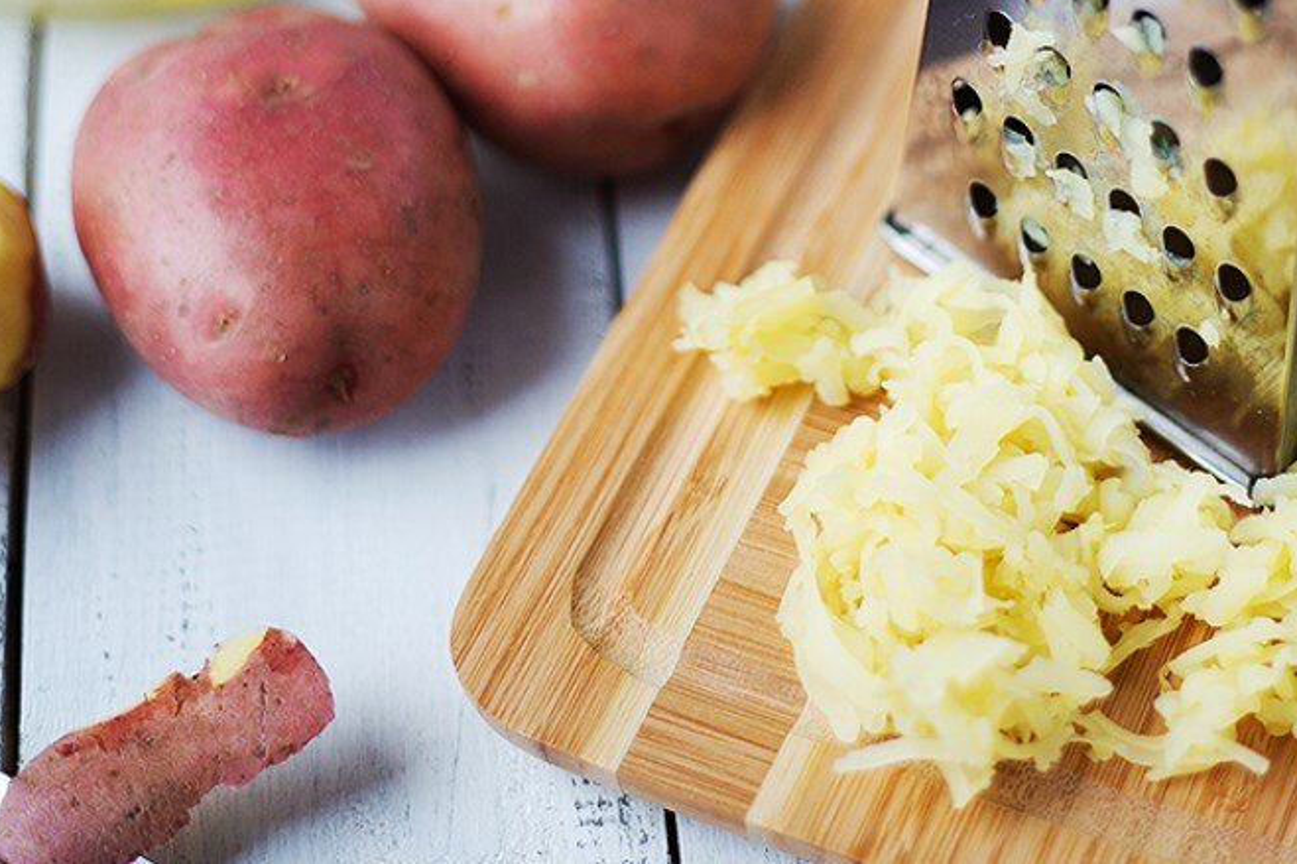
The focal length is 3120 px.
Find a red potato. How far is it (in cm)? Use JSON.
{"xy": [280, 219], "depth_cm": 61.0}
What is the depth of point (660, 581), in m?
0.606
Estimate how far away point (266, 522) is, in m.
0.637
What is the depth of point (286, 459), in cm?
64.6
